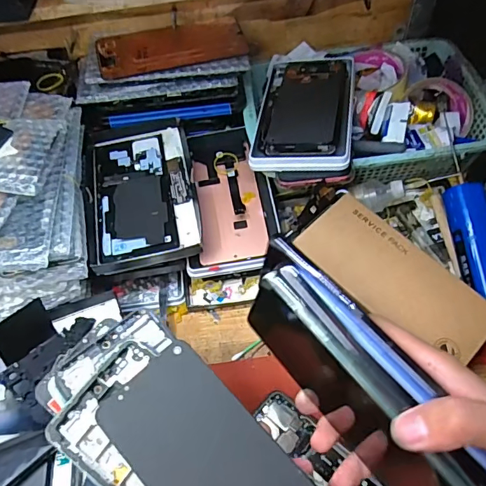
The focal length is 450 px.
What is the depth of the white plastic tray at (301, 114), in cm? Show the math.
Endpoints: (301, 59), (301, 172)
Real span ~ 12.5 cm
Apparent span = 172 - 59 = 113 px
Distance = focal length * real span / apparent span = 450 * 12.5 / 113 = 49.8 cm
